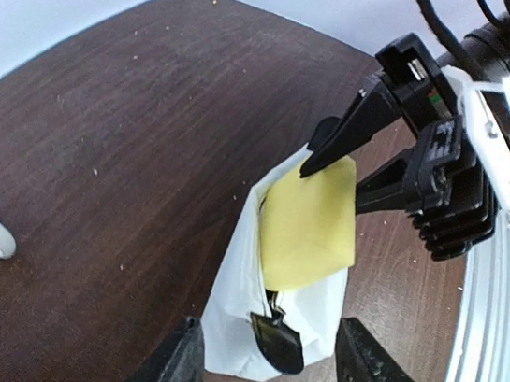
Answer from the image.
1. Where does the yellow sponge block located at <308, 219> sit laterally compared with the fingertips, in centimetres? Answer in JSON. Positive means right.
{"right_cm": 2.1}
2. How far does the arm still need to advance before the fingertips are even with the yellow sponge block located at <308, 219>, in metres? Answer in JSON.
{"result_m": 0.085}
